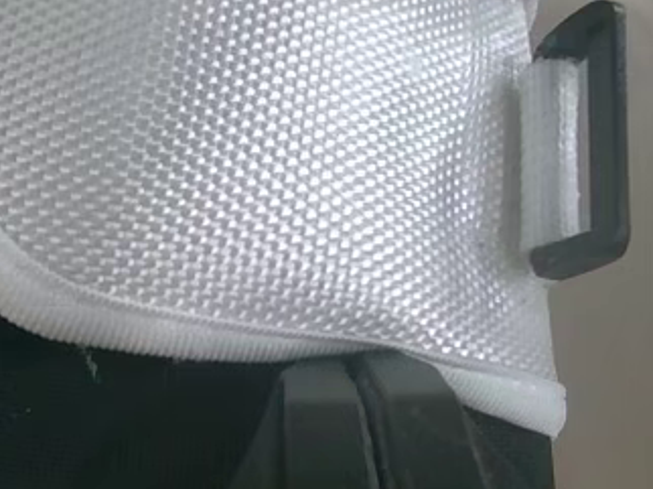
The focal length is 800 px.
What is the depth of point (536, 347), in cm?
10.9
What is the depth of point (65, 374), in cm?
9.0
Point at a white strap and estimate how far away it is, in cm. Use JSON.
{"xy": [552, 80], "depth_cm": 10.6}
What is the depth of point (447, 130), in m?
0.11
